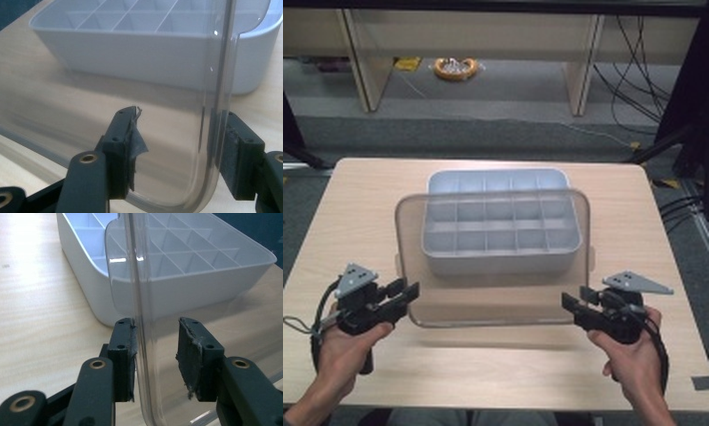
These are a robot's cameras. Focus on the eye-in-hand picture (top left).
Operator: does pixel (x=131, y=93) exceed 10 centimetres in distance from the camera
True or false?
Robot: True.
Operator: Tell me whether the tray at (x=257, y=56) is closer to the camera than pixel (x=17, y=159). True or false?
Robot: True.
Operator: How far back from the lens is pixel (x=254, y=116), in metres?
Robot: 0.204 metres.
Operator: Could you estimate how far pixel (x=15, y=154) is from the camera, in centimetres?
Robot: 26.2 centimetres.
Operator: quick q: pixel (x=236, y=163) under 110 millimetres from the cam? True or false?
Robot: True.
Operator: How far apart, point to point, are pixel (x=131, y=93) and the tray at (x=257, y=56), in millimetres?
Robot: 149 millimetres.
